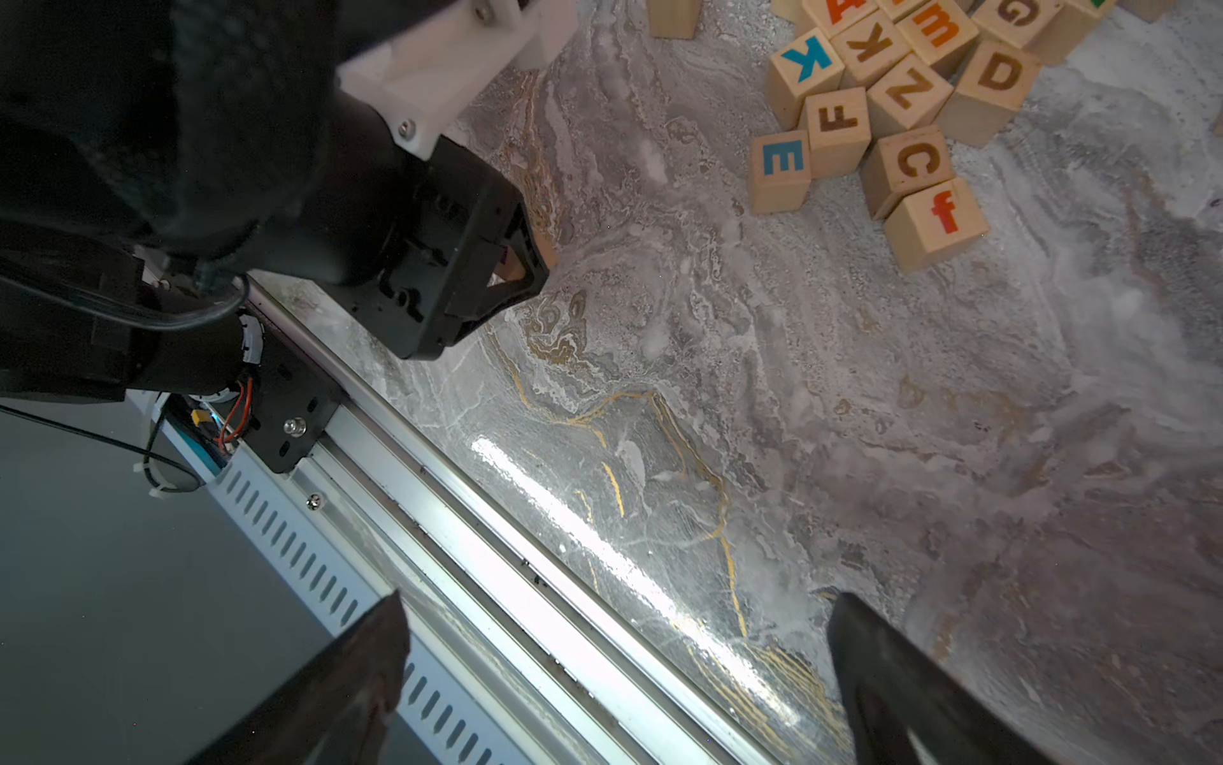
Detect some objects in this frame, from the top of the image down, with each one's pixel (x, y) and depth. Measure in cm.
- wooden letter block: [939, 32]; 22.5 cm
- wooden letter block: [872, 45]; 23.1 cm
- wooden letter block: [809, 65]; 23.7 cm
- wooden letter block: [995, 83]; 21.5 cm
- wooden letter block: [910, 95]; 22.4 cm
- wooden letter block: [836, 123]; 22.9 cm
- wooden letter block: [899, 166]; 22.0 cm
- wooden letter block: [779, 178]; 23.3 cm
- wooden letter block: [933, 225]; 21.3 cm

